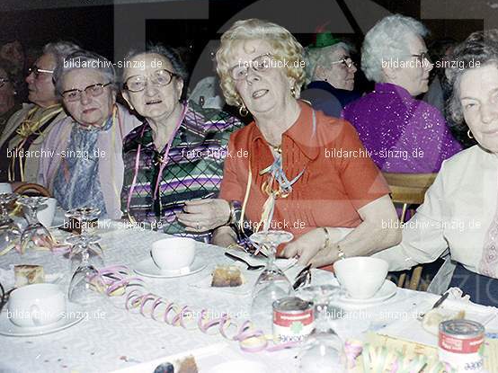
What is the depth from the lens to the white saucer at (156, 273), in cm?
185.7
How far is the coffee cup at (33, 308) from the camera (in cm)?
146.1
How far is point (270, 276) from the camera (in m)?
1.47
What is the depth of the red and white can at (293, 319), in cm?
130.0
